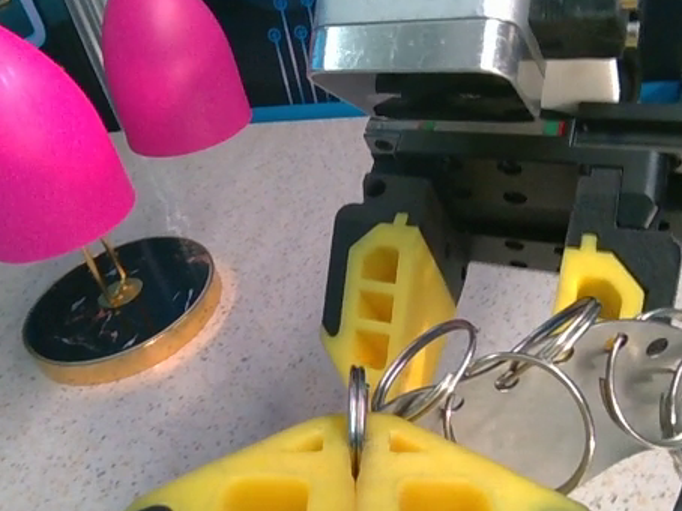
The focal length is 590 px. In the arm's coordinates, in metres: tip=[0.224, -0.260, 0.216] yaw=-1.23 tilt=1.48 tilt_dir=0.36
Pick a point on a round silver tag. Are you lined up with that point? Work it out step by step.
Round silver tag: pixel (514, 424)
Spot straight below the gripper: below the picture
Gap right in the picture ≈ 0.028 m
Gap up in the picture ≈ 0.016 m
Picture right, in the arm's axes = (cos(yaw), sin(yaw)) = (cos(-1.23), sin(-1.23)) = (0.334, -0.942)
Picture up, in the arm's axes = (-sin(yaw), cos(yaw)) = (0.942, 0.334)
Move = gap right * picture right + gap up * picture up = 0.028 * (0.334, -0.942) + 0.016 * (0.942, 0.334) = (0.024, -0.021) m
Goal = tip + move = (0.224, -0.260) + (0.024, -0.021) = (0.248, -0.281) m
Length of the move = sqrt(0.024^2 + (-0.021)^2) = 0.032 m
Lined up (within 0.02 m)? 0.032 >= 0.02, so no
